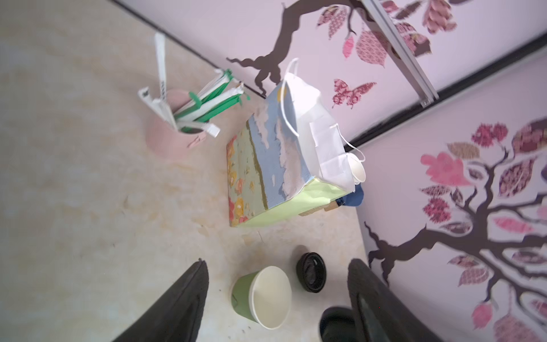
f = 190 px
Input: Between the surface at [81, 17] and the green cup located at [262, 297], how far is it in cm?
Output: 66.1
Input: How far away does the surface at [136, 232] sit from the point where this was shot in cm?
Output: 33.8
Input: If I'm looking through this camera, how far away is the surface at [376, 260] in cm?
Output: 80.7
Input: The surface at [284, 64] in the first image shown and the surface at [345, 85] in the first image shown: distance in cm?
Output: 27.1
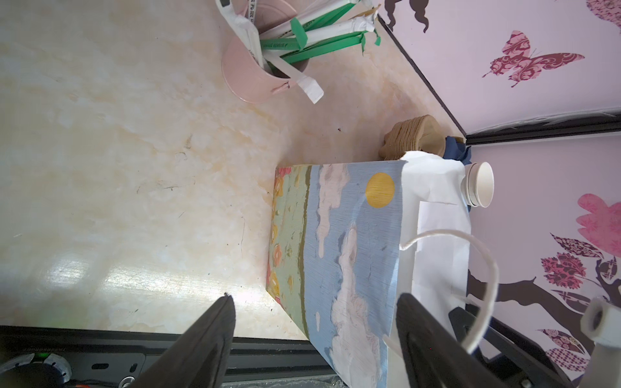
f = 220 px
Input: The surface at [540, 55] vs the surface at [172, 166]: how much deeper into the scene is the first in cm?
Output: 23.5
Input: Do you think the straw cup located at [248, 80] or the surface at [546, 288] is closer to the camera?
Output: straw cup located at [248, 80]
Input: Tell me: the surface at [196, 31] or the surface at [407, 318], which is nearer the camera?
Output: surface at [407, 318]
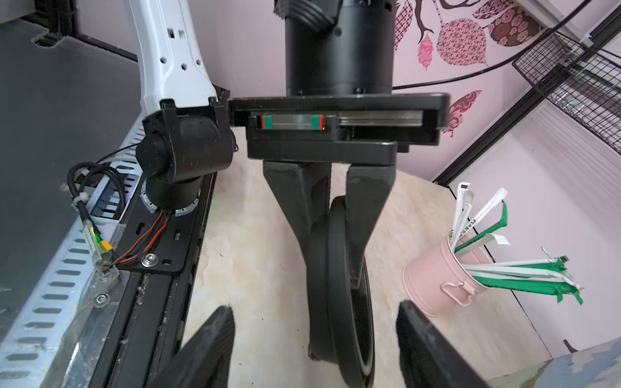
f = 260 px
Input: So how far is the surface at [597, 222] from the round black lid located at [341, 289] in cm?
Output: 74.4
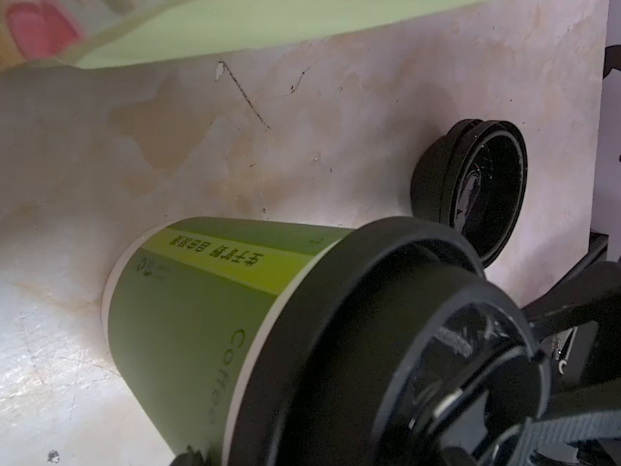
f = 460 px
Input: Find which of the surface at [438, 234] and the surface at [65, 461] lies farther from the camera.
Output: surface at [65, 461]
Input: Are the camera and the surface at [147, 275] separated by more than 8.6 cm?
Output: Yes.
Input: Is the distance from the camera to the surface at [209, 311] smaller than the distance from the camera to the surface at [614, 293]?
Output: Yes.
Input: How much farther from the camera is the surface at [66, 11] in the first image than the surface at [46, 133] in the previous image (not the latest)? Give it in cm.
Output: 7.1
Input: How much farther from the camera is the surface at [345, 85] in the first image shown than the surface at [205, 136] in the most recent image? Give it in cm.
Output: 59.6
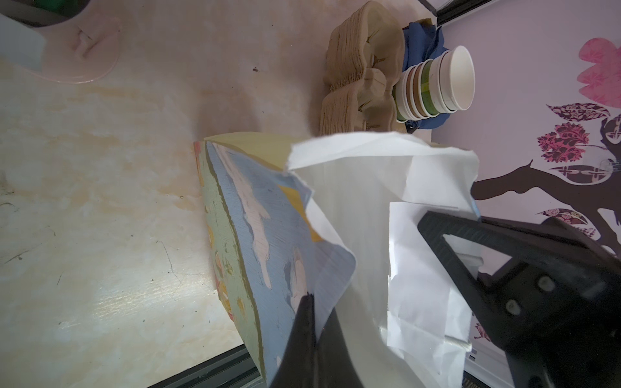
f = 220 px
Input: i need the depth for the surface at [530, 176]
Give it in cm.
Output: 55.2
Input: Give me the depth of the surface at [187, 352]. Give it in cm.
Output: 30.6
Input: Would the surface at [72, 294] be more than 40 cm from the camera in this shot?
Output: No.
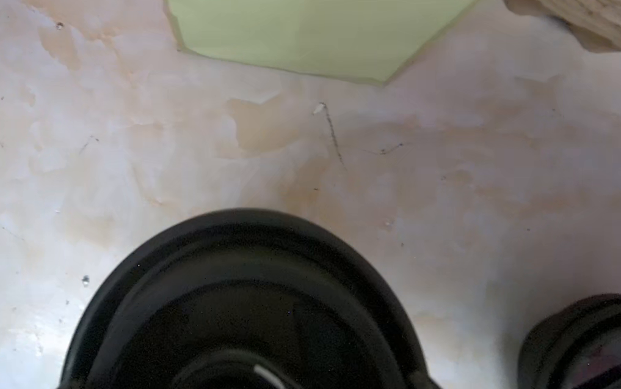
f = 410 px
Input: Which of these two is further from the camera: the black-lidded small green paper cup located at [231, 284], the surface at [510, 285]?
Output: surface at [510, 285]
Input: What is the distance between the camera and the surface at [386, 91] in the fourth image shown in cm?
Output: 25.8
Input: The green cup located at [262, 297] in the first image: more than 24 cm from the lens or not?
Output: Yes.
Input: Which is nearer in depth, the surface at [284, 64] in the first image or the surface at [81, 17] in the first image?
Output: surface at [81, 17] in the first image
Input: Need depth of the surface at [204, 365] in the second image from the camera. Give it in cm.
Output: 7.5
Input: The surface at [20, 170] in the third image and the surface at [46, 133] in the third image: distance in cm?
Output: 6.3
